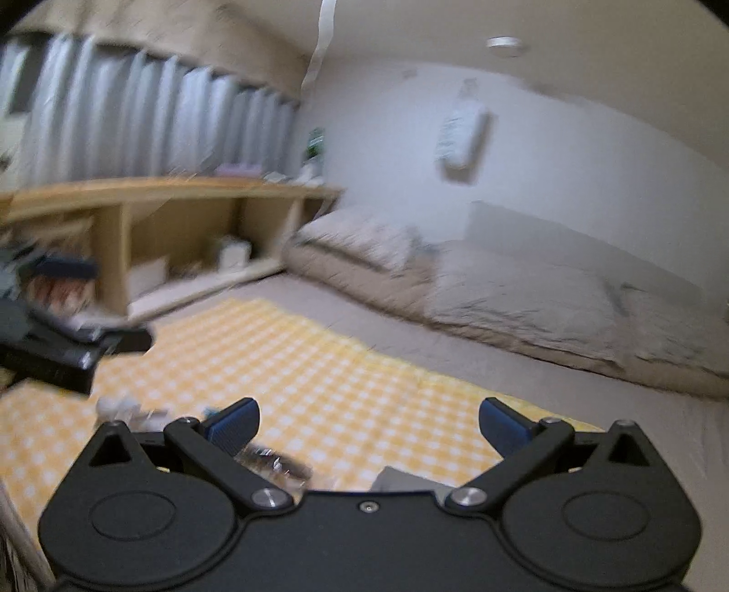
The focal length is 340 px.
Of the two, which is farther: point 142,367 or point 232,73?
point 232,73

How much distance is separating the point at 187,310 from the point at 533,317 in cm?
97.1

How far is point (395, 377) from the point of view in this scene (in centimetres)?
71.7

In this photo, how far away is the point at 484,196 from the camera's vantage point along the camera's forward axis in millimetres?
1235

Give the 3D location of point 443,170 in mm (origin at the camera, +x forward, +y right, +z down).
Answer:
(1256, 281, -585)

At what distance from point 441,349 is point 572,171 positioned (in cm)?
90.6

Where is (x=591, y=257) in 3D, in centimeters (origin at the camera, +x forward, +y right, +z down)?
(115.3, 88.3, -23.7)

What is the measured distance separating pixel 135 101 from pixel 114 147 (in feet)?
0.49

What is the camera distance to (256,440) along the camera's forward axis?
45.9 centimetres

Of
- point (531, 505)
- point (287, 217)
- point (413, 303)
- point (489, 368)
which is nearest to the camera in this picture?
point (531, 505)

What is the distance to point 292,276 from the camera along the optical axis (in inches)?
45.36

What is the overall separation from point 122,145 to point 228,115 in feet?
1.51

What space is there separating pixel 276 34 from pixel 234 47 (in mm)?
254

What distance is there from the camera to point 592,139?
3.289ft

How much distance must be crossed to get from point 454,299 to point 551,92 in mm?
964

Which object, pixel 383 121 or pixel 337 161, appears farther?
pixel 337 161

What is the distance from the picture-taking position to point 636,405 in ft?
2.39

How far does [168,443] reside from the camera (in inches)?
2.91

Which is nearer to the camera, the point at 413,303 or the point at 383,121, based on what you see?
the point at 413,303

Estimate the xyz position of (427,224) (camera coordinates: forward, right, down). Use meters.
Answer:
(1.342, 0.223, -0.378)

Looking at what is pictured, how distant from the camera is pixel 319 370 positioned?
2.248 feet

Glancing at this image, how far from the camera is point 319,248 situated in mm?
1133

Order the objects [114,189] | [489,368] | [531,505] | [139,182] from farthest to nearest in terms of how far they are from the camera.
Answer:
[489,368] > [139,182] > [114,189] > [531,505]
